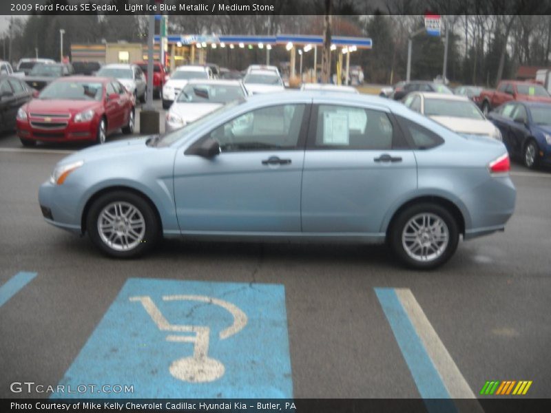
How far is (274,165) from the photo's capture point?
22.4 feet

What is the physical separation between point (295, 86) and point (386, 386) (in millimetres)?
44469

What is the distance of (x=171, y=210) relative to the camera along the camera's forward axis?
6.86m

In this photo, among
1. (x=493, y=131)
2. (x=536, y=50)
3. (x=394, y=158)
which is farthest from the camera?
(x=536, y=50)

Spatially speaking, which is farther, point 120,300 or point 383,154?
point 383,154

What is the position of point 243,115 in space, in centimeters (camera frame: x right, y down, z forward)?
(-31, -88, 698)

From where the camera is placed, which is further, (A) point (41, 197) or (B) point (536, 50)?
(B) point (536, 50)

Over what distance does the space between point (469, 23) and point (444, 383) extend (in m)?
65.0

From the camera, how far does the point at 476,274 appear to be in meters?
7.10

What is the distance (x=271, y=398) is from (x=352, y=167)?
126 inches

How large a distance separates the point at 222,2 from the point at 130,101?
36.6 m

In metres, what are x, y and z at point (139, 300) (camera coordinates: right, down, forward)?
(-1.10, 0.76, 5.83)

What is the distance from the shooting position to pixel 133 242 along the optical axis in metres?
6.95

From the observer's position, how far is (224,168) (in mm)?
6828

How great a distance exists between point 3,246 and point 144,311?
2558 millimetres

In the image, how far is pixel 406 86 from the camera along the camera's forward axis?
39.5 metres

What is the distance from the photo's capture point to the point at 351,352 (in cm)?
488

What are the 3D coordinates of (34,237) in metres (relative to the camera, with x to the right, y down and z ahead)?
(-2.61, 0.34, 7.80)

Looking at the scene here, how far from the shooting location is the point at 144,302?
5789 millimetres

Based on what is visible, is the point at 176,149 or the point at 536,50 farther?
the point at 536,50

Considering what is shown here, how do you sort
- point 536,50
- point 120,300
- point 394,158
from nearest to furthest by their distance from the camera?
point 120,300 < point 394,158 < point 536,50

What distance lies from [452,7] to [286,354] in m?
54.8

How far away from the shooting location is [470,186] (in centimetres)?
693
